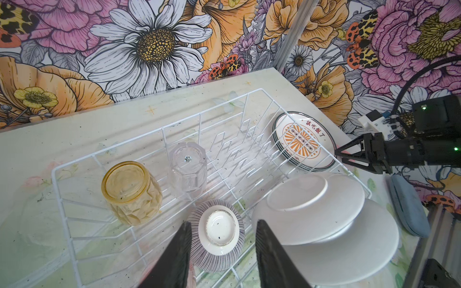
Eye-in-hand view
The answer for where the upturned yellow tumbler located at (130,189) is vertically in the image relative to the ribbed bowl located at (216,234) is up.
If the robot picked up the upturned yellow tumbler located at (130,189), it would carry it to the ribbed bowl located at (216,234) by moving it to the right in the frame.
